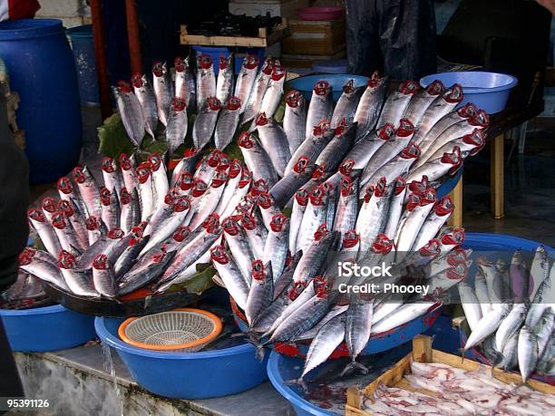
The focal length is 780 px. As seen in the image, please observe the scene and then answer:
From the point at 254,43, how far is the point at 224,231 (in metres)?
4.03

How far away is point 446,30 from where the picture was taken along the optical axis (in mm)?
7434

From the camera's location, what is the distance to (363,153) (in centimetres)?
387

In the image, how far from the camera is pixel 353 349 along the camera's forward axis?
9.54 ft

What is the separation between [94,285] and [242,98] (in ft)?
5.76

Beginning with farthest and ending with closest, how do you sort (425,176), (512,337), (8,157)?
1. (425,176)
2. (512,337)
3. (8,157)

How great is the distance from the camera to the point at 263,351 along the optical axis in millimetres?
3031

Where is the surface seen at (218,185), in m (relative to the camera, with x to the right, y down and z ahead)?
(-0.29, -0.11, 3.87)

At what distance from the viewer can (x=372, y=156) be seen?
3848mm

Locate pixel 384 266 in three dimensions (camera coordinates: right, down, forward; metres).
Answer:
(0.43, 0.23, 3.13)

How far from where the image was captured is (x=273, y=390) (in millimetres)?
3418

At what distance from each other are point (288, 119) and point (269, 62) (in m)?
0.64

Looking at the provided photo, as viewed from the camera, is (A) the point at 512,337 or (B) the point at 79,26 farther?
(B) the point at 79,26

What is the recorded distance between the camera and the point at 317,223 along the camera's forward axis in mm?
3383

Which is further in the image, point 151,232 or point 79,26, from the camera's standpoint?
point 79,26

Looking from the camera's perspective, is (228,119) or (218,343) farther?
(228,119)

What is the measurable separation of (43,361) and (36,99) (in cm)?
347

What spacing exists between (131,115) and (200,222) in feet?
4.40

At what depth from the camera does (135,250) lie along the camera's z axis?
362 cm

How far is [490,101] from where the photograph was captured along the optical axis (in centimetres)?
433

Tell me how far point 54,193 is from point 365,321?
13.4 ft

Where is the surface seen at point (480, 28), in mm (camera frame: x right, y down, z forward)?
(1864, -1652, 7219)

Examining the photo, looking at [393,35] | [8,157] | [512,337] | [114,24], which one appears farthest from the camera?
[114,24]
